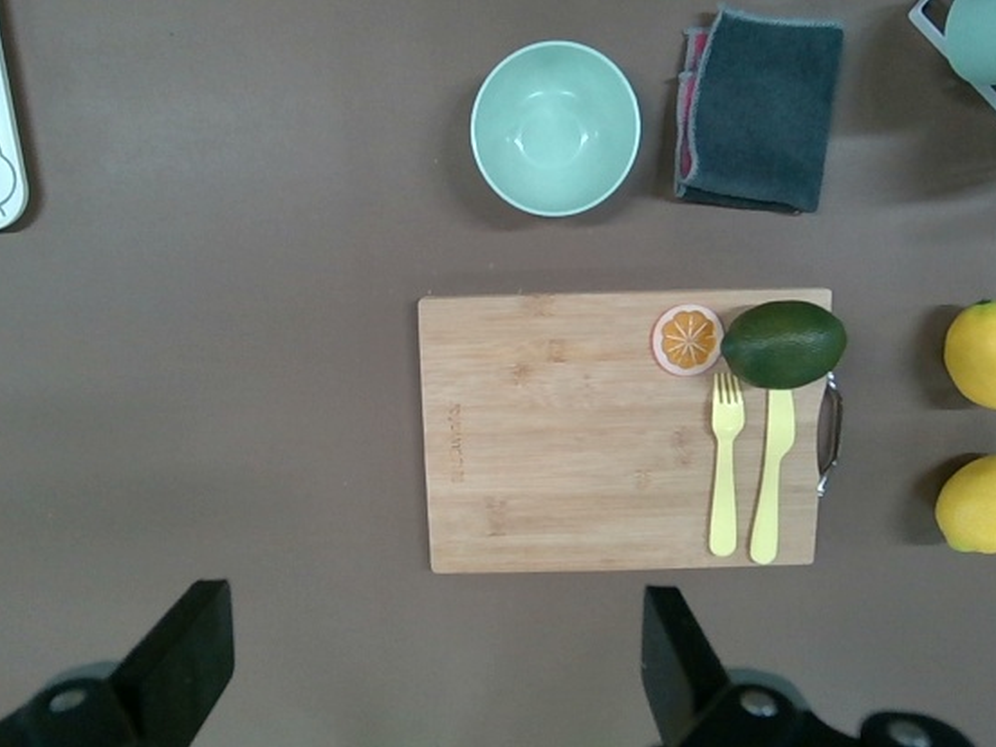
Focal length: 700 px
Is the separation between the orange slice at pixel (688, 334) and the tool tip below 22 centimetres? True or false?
False.

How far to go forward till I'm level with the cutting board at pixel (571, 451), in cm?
40.7 centimetres.

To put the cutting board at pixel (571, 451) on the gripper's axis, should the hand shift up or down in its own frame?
Down.

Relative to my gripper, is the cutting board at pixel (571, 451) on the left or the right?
Right.

